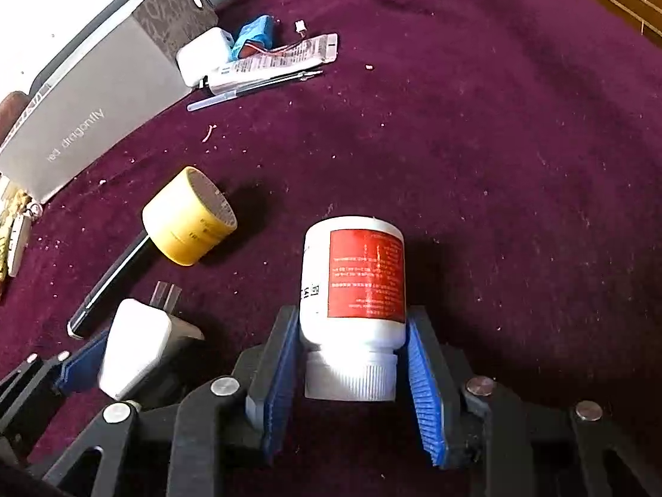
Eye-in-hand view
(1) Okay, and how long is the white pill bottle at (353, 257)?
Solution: Estimated 54 millimetres.
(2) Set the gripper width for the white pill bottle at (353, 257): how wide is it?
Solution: Approximately 31 millimetres.
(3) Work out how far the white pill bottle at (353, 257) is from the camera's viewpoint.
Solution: Roughly 107 millimetres from the viewpoint.
